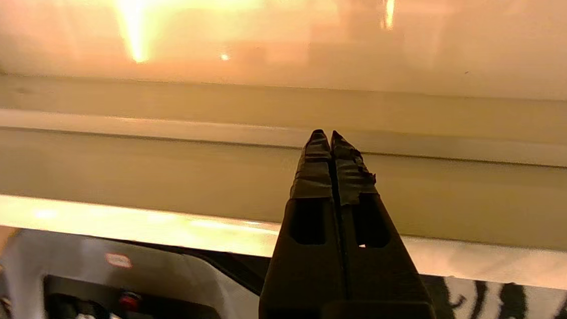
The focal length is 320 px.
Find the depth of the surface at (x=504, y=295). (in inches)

24.2

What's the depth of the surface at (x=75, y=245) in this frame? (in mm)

436

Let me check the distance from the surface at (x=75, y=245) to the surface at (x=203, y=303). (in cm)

18.6

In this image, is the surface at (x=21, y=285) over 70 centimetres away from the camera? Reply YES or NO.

NO

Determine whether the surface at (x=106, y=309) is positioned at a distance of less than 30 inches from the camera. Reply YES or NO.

YES

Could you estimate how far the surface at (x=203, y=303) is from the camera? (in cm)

44.7

